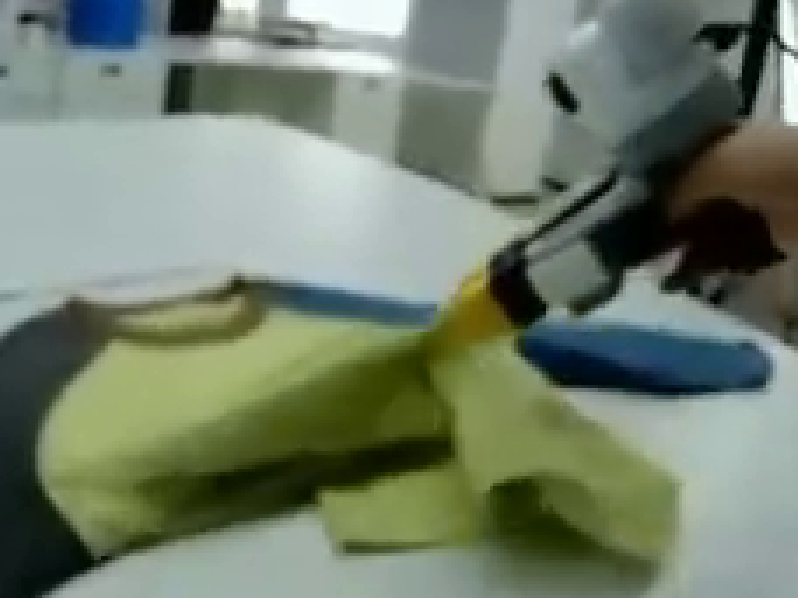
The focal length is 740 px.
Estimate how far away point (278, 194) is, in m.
0.755
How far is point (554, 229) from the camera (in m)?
0.312
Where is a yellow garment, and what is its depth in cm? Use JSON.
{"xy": [169, 449], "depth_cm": 30.2}
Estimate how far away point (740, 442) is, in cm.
41.6
